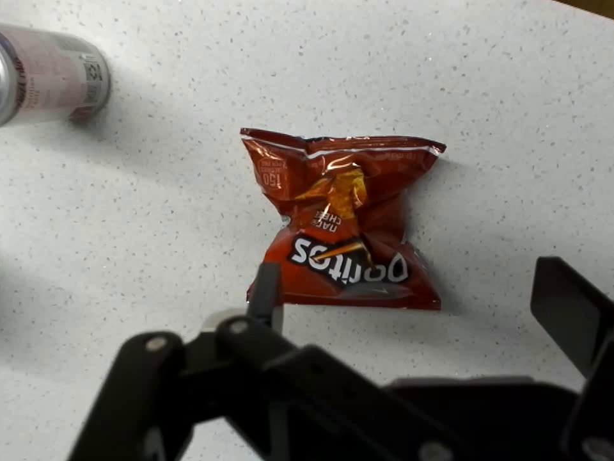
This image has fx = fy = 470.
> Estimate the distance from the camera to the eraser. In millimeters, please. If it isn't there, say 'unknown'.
unknown
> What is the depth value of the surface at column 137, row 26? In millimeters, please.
327 mm
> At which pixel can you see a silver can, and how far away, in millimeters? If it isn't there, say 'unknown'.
column 34, row 71, 258 mm
